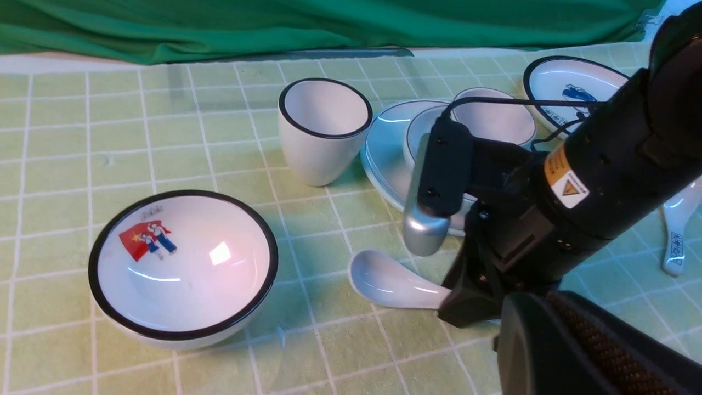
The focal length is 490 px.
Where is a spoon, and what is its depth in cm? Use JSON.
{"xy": [386, 283], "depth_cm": 37.6}
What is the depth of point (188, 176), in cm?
43.1
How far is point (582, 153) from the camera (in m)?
0.254
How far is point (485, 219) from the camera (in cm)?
30.8
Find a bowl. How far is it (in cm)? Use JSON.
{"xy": [184, 259], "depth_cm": 36.2}
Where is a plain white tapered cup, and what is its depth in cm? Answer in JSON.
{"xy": [325, 111], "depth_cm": 43.4}
